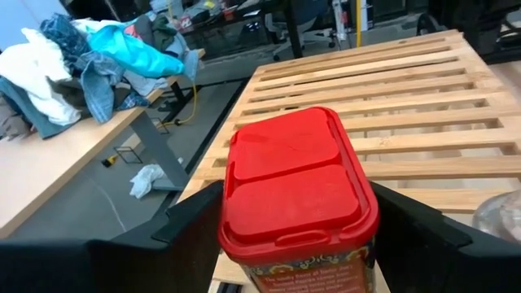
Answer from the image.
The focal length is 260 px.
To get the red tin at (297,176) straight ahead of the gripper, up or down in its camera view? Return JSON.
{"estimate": "up"}
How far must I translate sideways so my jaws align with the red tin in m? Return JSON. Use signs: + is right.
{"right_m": 0.002}
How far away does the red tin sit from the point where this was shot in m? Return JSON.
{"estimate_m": 0.090}
